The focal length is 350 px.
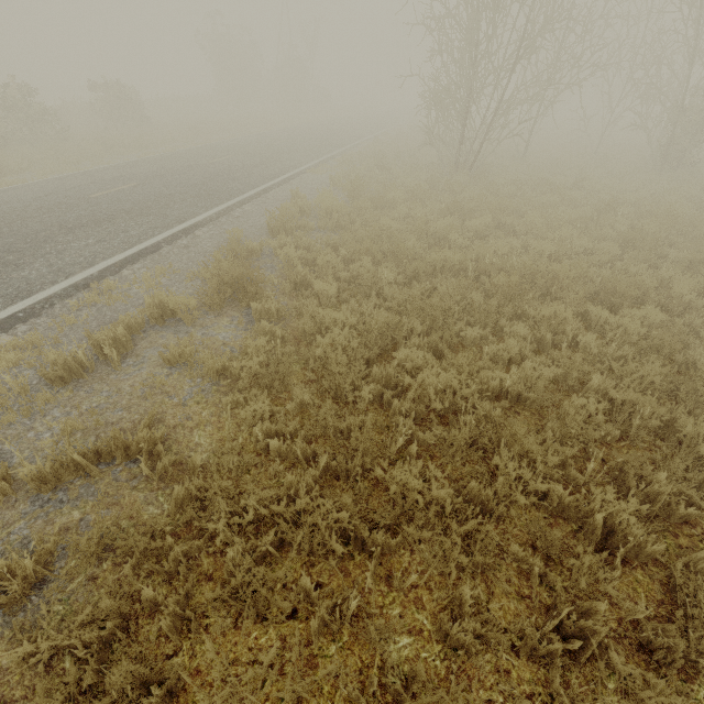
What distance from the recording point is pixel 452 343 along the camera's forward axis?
511cm

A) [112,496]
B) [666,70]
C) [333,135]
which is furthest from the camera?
[666,70]

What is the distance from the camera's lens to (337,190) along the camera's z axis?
1243cm

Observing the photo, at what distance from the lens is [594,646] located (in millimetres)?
2316

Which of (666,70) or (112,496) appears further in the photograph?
(666,70)

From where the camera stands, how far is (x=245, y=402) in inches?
173

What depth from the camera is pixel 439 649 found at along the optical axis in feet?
8.40

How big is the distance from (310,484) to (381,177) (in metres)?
12.8

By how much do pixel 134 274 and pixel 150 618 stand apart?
5737 millimetres

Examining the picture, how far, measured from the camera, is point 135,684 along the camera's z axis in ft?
7.31

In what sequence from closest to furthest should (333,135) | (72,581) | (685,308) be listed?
(72,581), (685,308), (333,135)

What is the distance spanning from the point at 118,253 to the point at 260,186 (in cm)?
622

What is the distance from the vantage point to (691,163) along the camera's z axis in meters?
15.8

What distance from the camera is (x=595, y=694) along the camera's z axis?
2.39m

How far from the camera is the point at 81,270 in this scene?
6508mm

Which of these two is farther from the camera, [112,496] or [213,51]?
[213,51]

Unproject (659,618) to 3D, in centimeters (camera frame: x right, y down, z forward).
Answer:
(240, 208, 275)

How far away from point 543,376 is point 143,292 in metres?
6.51

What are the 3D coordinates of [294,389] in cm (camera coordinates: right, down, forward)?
(-73, 48, 443)

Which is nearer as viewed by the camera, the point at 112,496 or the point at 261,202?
the point at 112,496

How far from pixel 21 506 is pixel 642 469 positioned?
595cm

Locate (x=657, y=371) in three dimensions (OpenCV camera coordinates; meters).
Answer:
(3.69, 0.23, 4.26)
